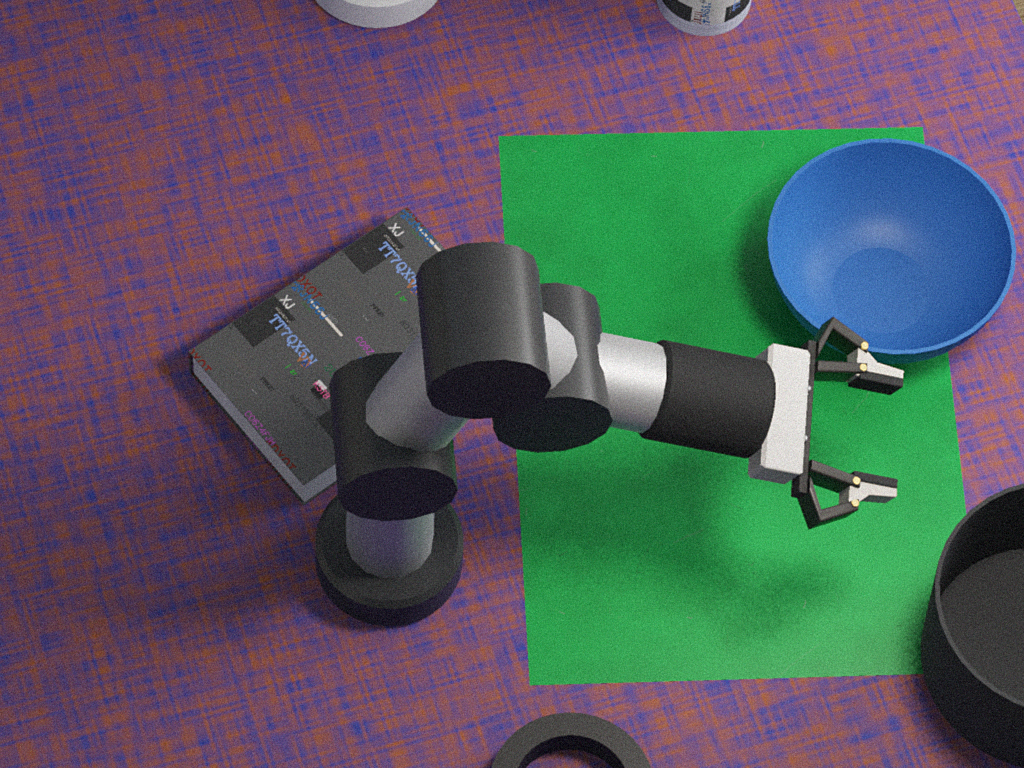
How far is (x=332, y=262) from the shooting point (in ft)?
9.53

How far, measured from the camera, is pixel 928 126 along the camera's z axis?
3.02m

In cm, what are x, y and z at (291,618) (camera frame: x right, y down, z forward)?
(-14.7, 15.7, 281.1)

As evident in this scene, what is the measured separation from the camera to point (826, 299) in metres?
2.94

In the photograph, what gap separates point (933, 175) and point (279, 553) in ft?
1.74

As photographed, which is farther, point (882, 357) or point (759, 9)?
point (759, 9)

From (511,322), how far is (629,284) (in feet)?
1.40

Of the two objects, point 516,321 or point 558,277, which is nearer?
point 516,321

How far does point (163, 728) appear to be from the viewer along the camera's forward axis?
2.77m

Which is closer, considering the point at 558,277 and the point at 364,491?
the point at 364,491

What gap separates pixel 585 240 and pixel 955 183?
0.26m

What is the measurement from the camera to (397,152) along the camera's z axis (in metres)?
2.99

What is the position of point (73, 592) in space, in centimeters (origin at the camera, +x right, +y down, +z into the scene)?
(-29.3, 13.9, 281.3)

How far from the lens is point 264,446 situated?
9.366ft

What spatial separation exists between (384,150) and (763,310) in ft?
0.96

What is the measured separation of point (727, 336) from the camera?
2926 mm

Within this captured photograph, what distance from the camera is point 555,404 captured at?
2.63 m
